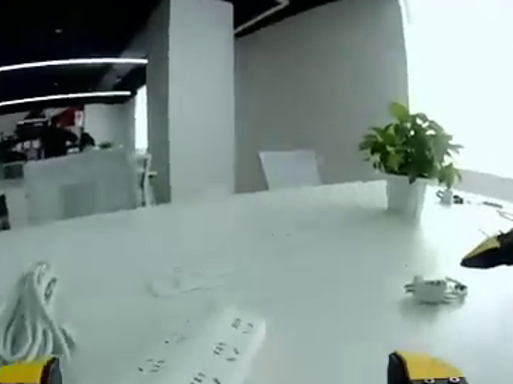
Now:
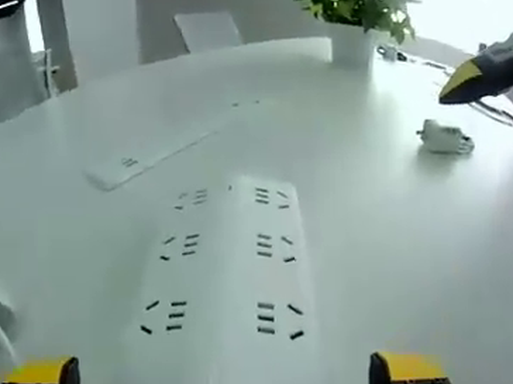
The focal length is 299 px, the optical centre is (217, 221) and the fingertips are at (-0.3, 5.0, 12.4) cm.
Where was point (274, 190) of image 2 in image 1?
[246, 321]
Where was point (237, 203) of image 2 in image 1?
[217, 325]
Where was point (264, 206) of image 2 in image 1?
[234, 330]
